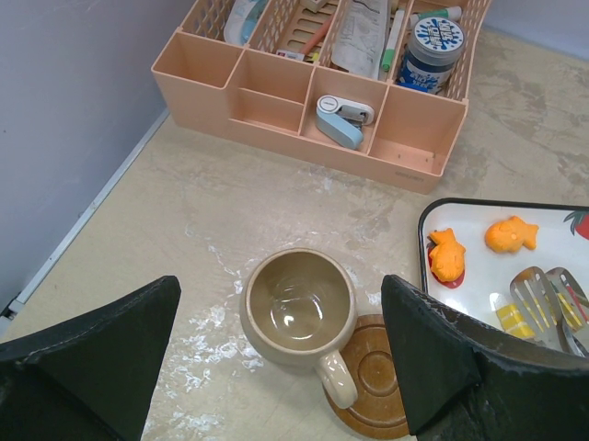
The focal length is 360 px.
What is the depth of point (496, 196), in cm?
42.2
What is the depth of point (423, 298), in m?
0.113
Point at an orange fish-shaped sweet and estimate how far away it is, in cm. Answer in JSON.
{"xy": [506, 236], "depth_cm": 37.9}
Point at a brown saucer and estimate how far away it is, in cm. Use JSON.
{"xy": [377, 415], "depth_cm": 31.9}
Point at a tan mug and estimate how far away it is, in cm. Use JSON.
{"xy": [297, 314], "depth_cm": 35.2}
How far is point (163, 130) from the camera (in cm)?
44.6
